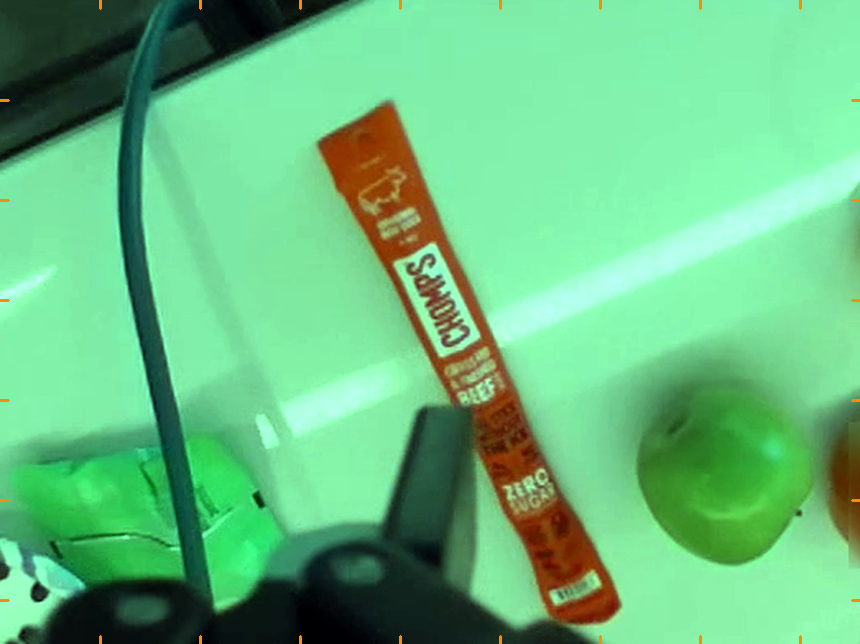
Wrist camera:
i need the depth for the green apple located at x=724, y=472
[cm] roughly 48.0 centimetres
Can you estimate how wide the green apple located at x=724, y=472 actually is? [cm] roughly 7.1 centimetres
